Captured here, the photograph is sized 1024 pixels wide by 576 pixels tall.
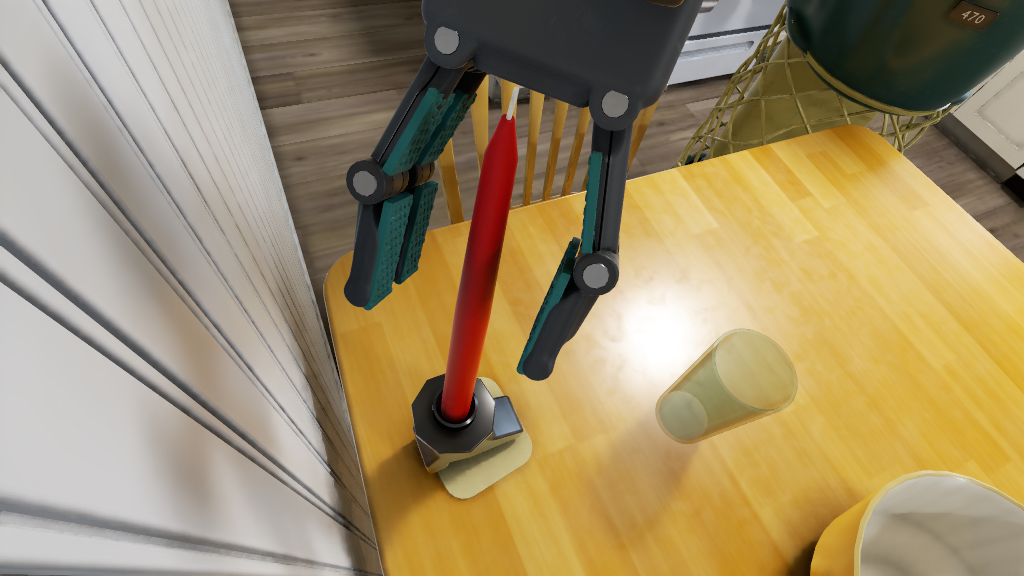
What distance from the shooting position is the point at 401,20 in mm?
2109

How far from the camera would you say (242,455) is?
7.97 inches

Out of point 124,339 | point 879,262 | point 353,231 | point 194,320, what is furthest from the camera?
point 353,231

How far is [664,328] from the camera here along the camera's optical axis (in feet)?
1.948

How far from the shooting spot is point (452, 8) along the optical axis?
0.150 meters

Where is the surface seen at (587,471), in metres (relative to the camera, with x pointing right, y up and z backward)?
(0.075, -0.182, -0.495)

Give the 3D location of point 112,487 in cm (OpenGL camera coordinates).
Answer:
(-8.1, -4.1, -10.1)

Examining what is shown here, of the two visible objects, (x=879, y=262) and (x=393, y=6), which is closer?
(x=879, y=262)

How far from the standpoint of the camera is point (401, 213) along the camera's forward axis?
191 mm

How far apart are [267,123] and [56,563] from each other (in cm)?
189.3

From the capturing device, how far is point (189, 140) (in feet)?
0.980

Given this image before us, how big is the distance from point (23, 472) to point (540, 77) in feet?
0.492

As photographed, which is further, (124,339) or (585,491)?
(585,491)

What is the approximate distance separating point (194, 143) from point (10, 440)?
0.968 ft

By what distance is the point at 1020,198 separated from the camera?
2.137 meters

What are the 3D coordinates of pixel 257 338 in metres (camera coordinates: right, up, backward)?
(-0.164, -0.032, -0.320)

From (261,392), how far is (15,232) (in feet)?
0.689

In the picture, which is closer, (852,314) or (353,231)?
(852,314)

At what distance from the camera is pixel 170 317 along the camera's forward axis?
0.168m

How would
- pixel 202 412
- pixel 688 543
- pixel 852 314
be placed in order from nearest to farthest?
pixel 202 412 < pixel 688 543 < pixel 852 314

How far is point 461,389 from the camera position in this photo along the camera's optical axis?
31.7 centimetres

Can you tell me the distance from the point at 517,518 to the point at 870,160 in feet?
2.649
